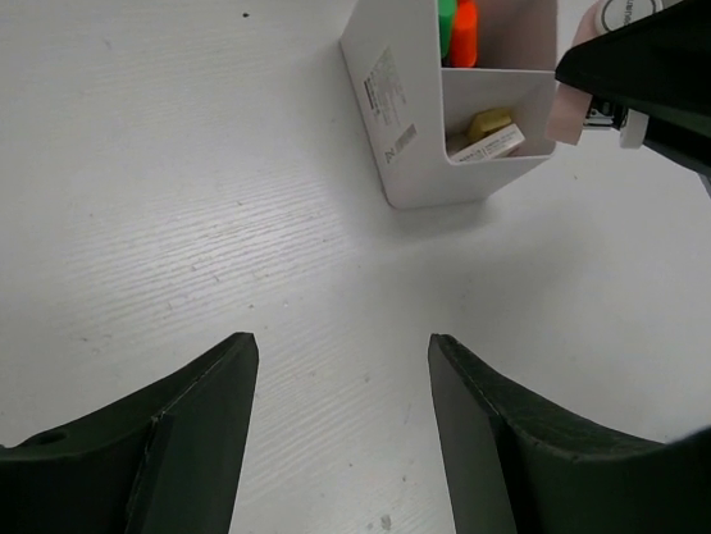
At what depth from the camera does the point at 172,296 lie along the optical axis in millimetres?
275

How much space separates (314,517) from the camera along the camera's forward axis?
26.8cm

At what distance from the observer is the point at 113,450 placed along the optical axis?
0.215 ft

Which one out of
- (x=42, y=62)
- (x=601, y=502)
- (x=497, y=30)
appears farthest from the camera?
(x=497, y=30)

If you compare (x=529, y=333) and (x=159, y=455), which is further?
(x=529, y=333)

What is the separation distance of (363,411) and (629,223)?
1.029ft

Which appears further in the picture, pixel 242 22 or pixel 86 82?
pixel 242 22

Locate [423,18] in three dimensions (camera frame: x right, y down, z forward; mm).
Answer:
(37, -137, 280)

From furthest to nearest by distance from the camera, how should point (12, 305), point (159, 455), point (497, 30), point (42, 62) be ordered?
point (497, 30)
point (42, 62)
point (12, 305)
point (159, 455)

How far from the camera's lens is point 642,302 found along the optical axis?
426 mm

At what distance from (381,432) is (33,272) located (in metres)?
0.207

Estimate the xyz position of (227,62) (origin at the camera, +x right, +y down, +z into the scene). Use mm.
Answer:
(-84, -134, 333)

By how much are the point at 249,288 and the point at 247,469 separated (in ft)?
0.328

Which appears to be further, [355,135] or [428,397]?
[355,135]

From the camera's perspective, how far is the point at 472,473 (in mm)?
92

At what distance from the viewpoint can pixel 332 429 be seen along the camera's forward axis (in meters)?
0.287

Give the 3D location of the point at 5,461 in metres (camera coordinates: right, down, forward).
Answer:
(-0.032, 0.018, 0.045)

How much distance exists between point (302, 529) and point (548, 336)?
0.736 feet

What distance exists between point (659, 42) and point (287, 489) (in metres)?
0.271

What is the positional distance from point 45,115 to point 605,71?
282mm

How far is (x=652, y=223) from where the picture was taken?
0.464 meters

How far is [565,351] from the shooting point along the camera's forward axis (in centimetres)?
37.5

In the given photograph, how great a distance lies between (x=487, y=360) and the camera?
34.4cm
